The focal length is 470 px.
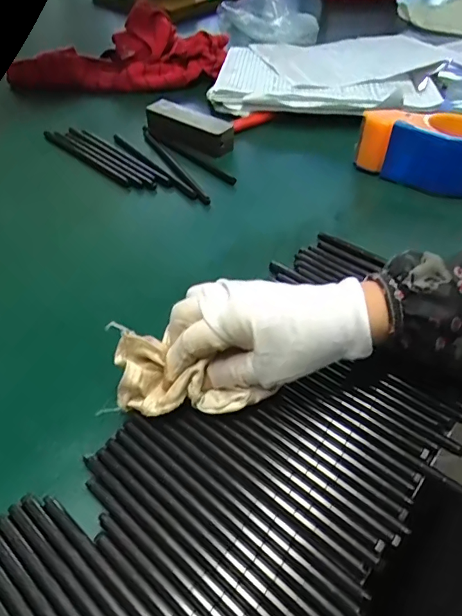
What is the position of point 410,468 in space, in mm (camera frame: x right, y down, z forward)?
(108, 97, 281)

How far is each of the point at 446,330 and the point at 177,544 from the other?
191 mm

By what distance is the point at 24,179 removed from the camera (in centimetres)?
67.5

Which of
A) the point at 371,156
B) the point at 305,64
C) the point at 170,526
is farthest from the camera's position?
the point at 305,64

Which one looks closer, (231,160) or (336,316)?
(336,316)

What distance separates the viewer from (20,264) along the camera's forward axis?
71.0cm

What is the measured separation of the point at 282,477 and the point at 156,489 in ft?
0.245

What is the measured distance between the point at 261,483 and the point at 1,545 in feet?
0.486

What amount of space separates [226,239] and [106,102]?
0.376 m

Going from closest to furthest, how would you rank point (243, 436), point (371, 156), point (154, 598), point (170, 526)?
1. point (154, 598)
2. point (170, 526)
3. point (243, 436)
4. point (371, 156)

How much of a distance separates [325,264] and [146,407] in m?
0.205

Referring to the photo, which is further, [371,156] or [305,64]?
[305,64]

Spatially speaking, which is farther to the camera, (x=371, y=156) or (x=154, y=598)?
(x=371, y=156)

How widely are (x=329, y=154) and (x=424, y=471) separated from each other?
1.360ft

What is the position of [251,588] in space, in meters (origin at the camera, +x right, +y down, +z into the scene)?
(0.010, 0.143, 0.238)

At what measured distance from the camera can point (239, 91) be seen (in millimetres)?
631

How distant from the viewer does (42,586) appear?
242 millimetres

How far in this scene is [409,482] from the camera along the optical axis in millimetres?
274

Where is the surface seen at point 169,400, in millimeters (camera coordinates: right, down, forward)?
(-39, 58, 294)

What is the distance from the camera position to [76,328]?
2.268 feet

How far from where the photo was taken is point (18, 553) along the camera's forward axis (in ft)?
0.832

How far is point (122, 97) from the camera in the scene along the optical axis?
0.705m

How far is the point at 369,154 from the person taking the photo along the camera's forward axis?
1.687ft
